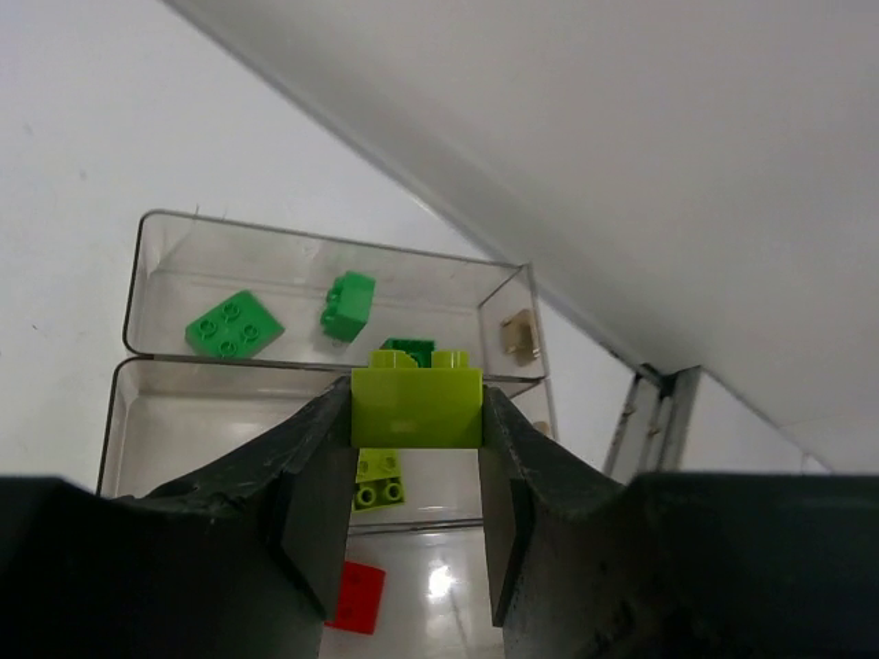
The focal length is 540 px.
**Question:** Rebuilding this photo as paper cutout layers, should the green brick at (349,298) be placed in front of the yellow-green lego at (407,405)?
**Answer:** no

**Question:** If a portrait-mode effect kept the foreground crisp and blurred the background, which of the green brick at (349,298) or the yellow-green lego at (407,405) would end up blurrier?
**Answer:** the green brick

